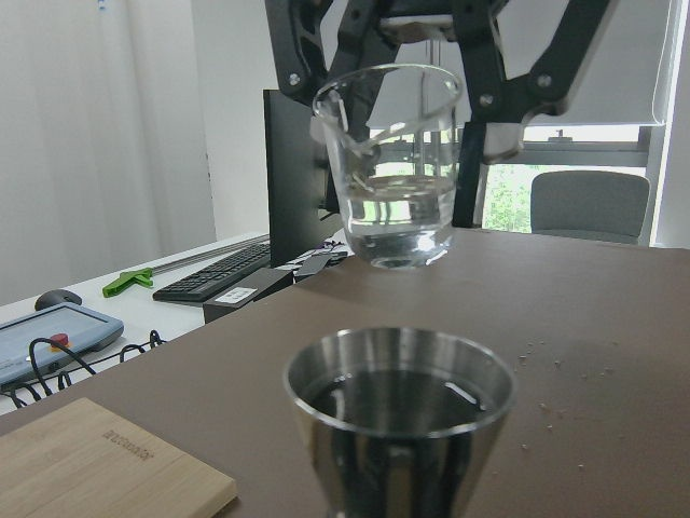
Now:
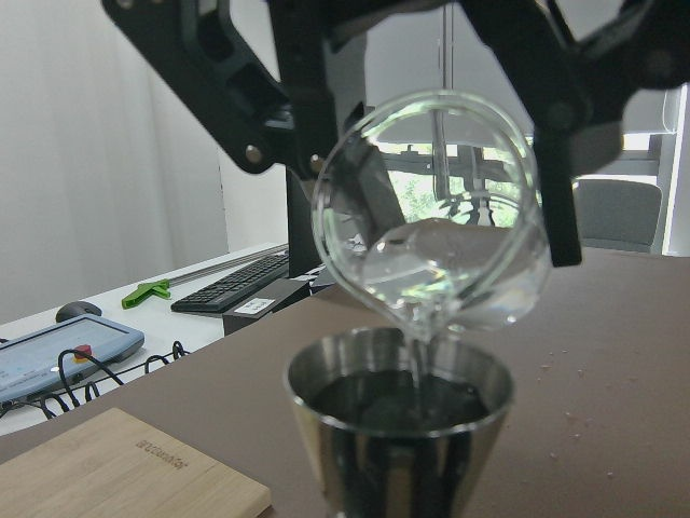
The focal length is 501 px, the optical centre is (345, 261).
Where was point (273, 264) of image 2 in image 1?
[257, 254]
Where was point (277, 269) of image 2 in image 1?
[262, 258]
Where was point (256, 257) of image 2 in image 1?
[241, 246]
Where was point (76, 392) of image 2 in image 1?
[48, 381]
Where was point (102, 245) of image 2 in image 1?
[89, 233]
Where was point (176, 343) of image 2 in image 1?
[153, 332]
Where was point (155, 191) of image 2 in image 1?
[142, 179]
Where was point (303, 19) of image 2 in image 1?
moved
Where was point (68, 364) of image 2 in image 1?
[41, 353]
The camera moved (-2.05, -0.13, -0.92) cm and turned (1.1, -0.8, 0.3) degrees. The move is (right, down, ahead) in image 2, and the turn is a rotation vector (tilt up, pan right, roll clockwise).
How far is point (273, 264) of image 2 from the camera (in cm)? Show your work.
Same point in image 1: (257, 254)
Lens distortion: small
Without the rotation = (257, 254) rotated by (-1.1, 0.8, -0.3) degrees = (264, 264)
Shift in x = 264 - 273 = -9 px, too small to triangulate
Estimated depth ≈ 141.8 cm
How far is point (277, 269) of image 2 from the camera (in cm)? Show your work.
Same point in image 1: (262, 258)
Lens distortion: small
Without the rotation = (262, 258) rotated by (-1.1, 0.8, -0.3) degrees = (269, 268)
Shift in x = 269 - 277 = -8 px, too small to triangulate
Estimated depth ≈ 137.4 cm
